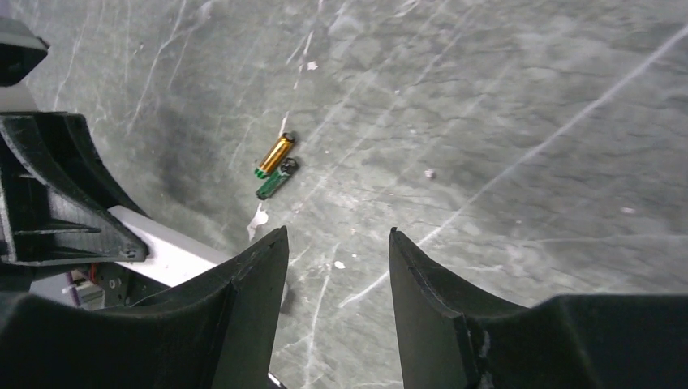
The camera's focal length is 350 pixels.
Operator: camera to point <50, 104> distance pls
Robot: 0.455 m
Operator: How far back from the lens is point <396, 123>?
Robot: 0.219 m
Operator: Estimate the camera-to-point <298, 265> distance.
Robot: 0.276 m
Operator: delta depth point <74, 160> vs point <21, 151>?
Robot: 0.034 m
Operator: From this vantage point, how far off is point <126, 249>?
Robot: 0.253 m
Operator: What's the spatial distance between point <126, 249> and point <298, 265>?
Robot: 0.124 m
